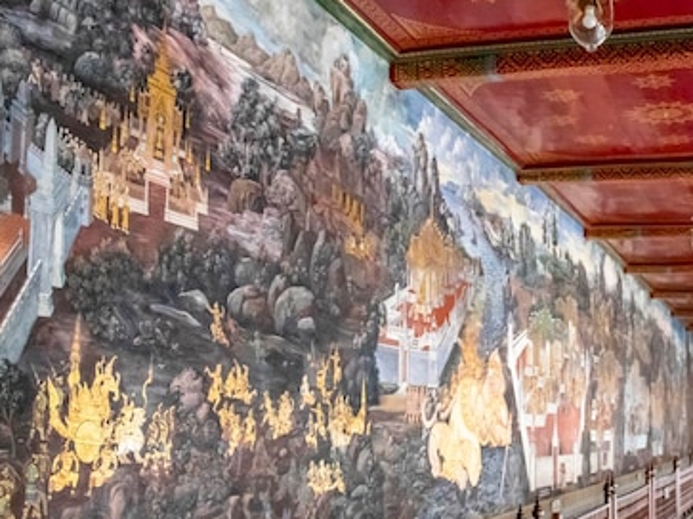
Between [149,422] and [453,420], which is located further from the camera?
[453,420]

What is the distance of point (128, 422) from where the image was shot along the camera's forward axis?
210 inches

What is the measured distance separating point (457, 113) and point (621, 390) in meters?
11.1

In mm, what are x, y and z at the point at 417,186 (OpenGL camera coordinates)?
(643, 665, -9539)

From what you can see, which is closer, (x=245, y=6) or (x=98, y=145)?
(x=98, y=145)

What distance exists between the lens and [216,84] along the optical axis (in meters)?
6.25

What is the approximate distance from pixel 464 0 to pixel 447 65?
103cm

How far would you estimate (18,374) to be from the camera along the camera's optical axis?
15.1 ft

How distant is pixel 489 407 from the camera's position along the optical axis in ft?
37.8

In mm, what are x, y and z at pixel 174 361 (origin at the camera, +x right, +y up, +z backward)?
(-921, -551, -5688)

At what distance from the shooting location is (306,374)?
715 cm

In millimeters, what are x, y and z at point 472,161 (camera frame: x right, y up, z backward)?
(1345, 1047, -11192)

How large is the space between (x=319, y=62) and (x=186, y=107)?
1.89m

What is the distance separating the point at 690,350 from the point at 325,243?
94.1 ft

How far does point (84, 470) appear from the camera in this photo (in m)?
4.99

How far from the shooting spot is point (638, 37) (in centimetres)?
795

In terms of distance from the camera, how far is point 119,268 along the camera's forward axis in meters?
5.31

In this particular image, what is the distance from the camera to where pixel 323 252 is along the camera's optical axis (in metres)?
7.51

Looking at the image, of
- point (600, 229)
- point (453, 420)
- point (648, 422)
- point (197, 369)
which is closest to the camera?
point (197, 369)

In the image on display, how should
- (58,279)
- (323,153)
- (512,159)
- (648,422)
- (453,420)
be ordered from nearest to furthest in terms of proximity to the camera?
1. (58,279)
2. (323,153)
3. (453,420)
4. (512,159)
5. (648,422)

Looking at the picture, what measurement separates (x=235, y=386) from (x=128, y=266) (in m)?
1.22

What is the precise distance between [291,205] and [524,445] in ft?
22.8

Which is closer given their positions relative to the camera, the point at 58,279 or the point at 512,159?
the point at 58,279
